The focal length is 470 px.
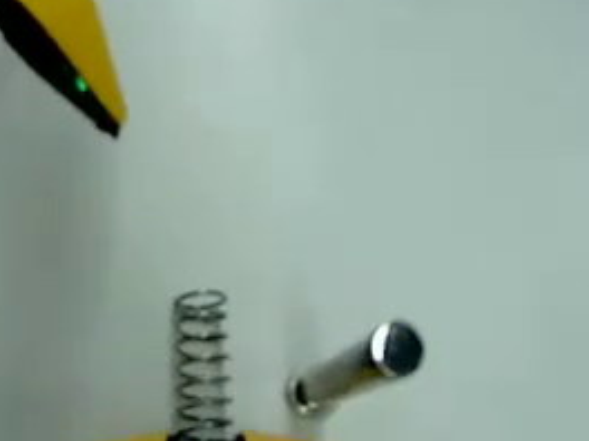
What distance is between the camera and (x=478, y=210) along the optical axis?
0.616 ft

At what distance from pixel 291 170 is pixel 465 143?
8.9cm

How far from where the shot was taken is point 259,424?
127 mm

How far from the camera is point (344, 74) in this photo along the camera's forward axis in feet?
0.683

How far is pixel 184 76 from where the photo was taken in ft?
0.607

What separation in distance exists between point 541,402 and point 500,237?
6.9cm

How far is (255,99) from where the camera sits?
18.7 cm

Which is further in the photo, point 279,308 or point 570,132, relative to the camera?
point 570,132

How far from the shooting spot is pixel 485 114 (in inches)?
8.71

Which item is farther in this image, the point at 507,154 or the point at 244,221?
the point at 507,154

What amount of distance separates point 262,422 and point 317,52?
16.3 centimetres

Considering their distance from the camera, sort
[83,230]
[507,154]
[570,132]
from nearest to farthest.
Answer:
[83,230]
[507,154]
[570,132]

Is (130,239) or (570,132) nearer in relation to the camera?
(130,239)

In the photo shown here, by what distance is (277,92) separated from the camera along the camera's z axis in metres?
0.192

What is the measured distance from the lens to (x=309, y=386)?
0.401 ft

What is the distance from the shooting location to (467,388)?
14.8cm

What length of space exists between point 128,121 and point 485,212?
5.90 inches

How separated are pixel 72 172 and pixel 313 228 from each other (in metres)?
0.087

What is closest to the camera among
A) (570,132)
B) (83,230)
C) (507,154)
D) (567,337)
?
(83,230)

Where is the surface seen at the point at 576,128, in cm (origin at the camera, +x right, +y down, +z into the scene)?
(17.3, -5.3, 24.3)

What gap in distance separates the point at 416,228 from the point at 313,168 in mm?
45

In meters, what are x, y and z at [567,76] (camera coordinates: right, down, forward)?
(0.191, -0.094, 0.272)

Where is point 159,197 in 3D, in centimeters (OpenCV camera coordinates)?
(-4.6, -0.8, 15.5)
